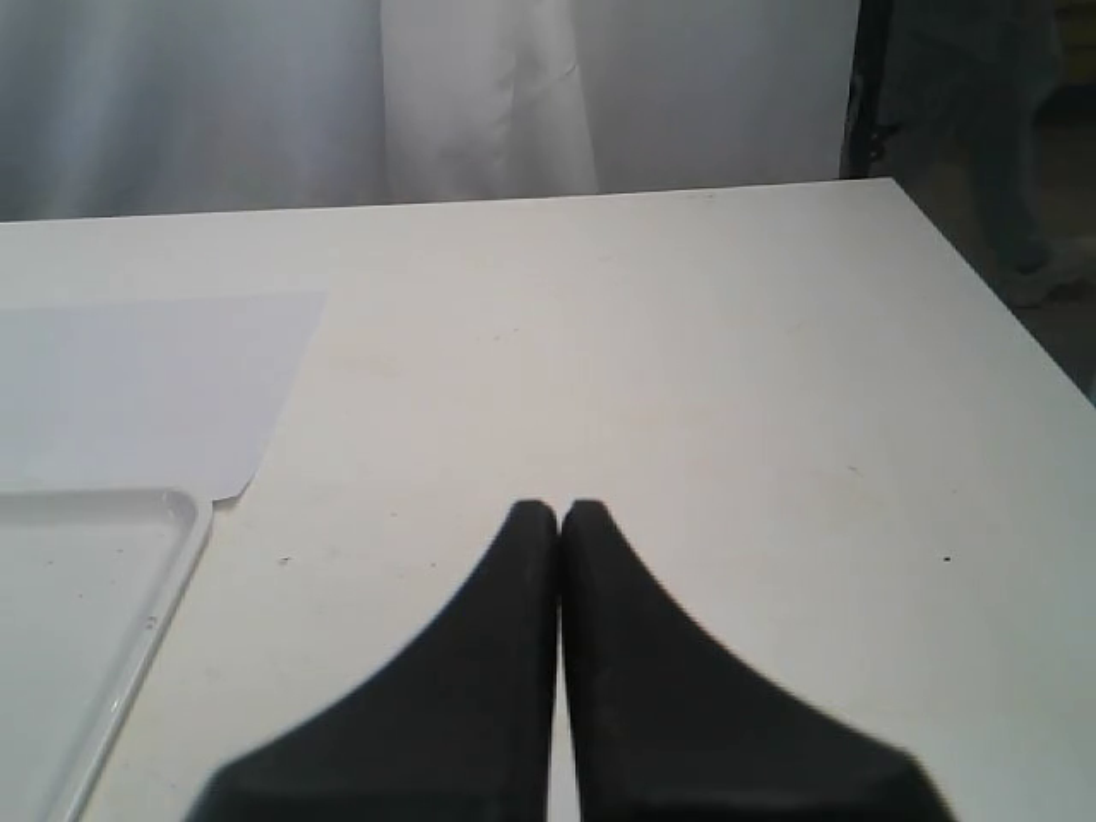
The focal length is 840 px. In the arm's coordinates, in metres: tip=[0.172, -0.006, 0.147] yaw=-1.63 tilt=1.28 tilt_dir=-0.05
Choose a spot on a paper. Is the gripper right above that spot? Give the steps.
Paper: pixel (139, 387)
Going straight down, the gripper lands: below the picture
Offset right in the picture ≈ -0.234 m
Offset up in the picture ≈ 0.306 m
Picture right, in the arm's axes = (cos(yaw), sin(yaw)) = (cos(-1.63), sin(-1.63)) = (-0.059, -0.998)
Picture up, in the arm's axes = (-sin(yaw), cos(yaw)) = (0.998, -0.059)
Move = offset right * picture right + offset up * picture up = -0.234 * (-0.059, -0.998) + 0.306 * (0.998, -0.059) = (0.319, 0.215) m
Goal = tip + move = (0.172, -0.006) + (0.319, 0.215) = (0.491, 0.209) m
Length of the move = sqrt(0.319^2 + 0.215^2) = 0.385 m
Lined up (within 0.02 m)? 0.385 >= 0.02, so no
